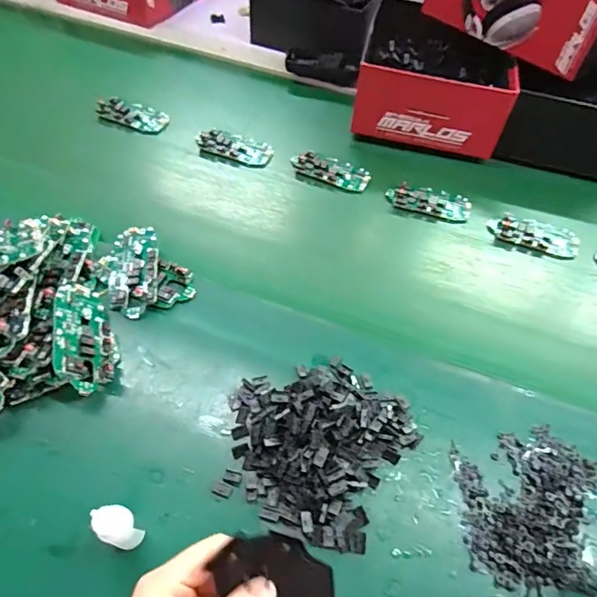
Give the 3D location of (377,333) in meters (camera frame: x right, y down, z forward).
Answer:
(0.076, 0.034, 0.451)

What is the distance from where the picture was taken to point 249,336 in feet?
1.435

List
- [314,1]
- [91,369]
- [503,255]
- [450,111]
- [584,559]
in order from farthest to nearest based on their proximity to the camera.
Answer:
[314,1]
[450,111]
[503,255]
[91,369]
[584,559]

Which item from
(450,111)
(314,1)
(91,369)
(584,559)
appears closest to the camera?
(584,559)

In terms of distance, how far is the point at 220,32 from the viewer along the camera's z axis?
0.803m

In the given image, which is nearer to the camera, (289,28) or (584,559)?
(584,559)

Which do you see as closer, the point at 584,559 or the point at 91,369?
the point at 584,559

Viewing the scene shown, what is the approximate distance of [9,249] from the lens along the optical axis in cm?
41.2

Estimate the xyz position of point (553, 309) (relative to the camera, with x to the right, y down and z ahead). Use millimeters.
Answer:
(258, 11, 469)

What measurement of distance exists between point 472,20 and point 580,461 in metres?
0.557

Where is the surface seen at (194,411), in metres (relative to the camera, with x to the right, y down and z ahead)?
(-0.086, 0.094, 0.389)

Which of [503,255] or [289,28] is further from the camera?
[289,28]

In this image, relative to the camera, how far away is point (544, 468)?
0.368 meters

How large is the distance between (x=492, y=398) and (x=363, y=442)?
0.127m

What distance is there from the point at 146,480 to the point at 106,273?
0.208 m

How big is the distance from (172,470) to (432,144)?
0.492m

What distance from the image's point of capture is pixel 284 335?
0.441 metres

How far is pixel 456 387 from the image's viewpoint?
41.2 cm

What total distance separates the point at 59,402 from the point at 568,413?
0.431m

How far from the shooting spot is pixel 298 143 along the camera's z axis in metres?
0.624

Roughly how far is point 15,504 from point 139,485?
0.088 m

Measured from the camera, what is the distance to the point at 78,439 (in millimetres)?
374

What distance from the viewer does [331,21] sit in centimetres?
69.7
